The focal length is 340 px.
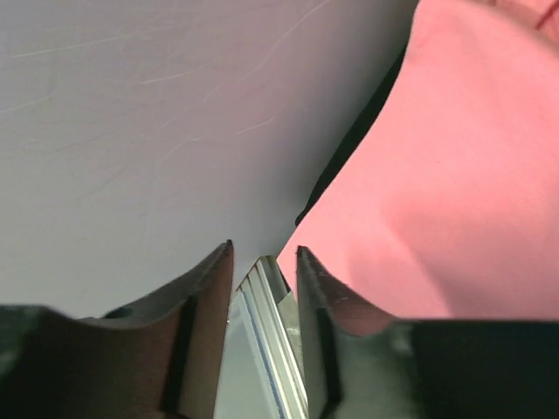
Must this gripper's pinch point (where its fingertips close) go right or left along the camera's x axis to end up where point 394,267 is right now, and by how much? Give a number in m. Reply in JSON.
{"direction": "right", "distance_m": 0.066}

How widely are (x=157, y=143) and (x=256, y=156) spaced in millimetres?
70

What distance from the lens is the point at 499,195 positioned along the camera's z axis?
0.428 ft

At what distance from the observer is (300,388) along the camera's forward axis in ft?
1.09

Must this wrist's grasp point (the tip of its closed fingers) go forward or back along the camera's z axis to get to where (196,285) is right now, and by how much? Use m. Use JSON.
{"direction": "back", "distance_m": 0.053}

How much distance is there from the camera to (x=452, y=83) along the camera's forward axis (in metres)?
0.14

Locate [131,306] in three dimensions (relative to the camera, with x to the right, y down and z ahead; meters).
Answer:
(-0.035, 0.023, 0.081)

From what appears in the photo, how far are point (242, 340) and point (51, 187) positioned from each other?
319mm

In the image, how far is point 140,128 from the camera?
0.20 m

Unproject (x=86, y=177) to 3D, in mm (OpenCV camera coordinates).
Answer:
(-120, -21, 212)

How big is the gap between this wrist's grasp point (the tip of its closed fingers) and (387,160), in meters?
0.08

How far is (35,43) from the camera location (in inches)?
5.66

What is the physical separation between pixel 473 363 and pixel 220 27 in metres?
0.17

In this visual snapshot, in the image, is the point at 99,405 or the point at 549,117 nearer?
the point at 99,405

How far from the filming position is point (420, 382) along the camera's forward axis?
30 mm

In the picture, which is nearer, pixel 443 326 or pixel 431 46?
pixel 443 326

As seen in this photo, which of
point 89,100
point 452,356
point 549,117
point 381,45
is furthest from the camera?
point 381,45

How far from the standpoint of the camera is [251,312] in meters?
0.42

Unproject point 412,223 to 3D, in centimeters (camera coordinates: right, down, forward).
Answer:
(6.5, 0.5, 16.6)

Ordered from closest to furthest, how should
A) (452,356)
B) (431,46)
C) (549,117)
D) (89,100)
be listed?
(452,356) → (549,117) → (431,46) → (89,100)

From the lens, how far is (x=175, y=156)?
222 mm

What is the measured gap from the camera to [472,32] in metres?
0.13

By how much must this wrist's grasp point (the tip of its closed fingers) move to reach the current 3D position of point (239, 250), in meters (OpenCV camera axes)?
(-0.035, 0.024, 0.217)

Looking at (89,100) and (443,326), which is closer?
(443,326)

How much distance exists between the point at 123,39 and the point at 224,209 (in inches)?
6.22

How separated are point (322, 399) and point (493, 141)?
0.11 m

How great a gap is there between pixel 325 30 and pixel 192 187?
138 millimetres
